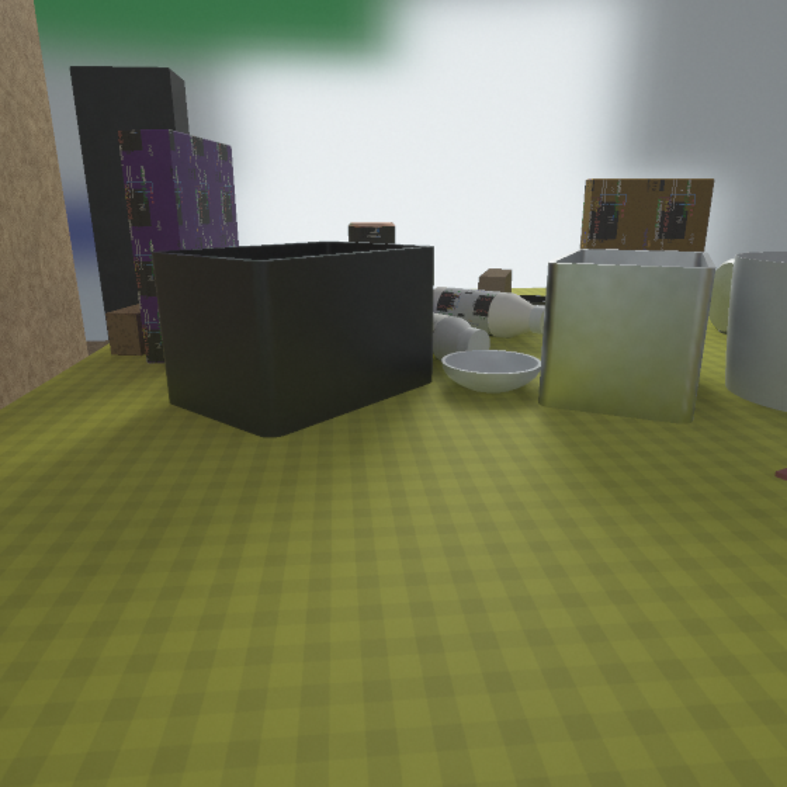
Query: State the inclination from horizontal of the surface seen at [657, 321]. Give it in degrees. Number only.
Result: 90
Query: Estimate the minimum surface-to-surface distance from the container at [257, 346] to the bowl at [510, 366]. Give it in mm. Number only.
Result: 8
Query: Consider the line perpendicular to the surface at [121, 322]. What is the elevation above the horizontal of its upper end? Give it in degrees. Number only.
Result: 0
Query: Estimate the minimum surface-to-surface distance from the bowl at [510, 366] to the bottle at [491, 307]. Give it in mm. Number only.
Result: 127
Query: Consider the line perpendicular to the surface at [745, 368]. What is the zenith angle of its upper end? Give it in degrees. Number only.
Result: 84
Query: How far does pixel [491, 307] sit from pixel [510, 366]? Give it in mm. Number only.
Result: 157
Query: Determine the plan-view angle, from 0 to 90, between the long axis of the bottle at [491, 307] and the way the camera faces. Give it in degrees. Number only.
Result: 50
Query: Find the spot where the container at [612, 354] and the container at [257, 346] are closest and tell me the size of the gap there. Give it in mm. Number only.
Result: 94
